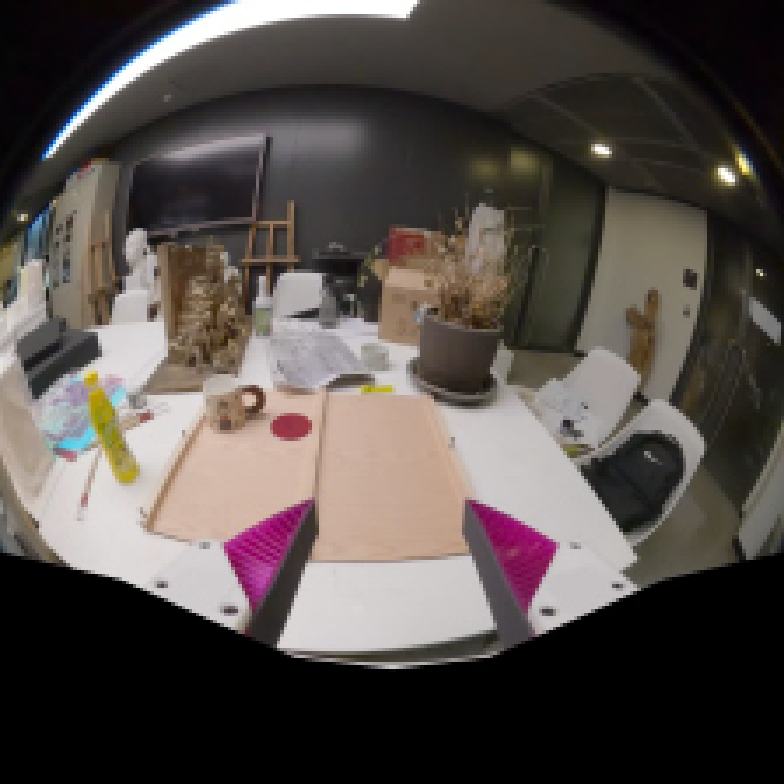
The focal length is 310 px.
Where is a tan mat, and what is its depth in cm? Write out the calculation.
Position in the image: (390, 474)
Edges: (319, 476), (463, 482)
Apparent span = √((463 - 319)² + (482 - 476)²) = 144 px
True span ≈ 26.2 cm
Distance from the camera = focal length · true span / apparent span = 310 · 26.2 / 144 = 56.4 cm
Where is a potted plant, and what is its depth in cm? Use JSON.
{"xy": [460, 334], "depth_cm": 73.2}
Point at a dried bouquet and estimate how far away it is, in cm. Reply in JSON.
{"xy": [470, 278], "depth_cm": 81.0}
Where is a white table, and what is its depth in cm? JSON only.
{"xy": [386, 603], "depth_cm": 33.3}
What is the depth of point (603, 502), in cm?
79.1
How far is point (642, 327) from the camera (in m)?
2.529
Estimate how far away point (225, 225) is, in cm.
210.1
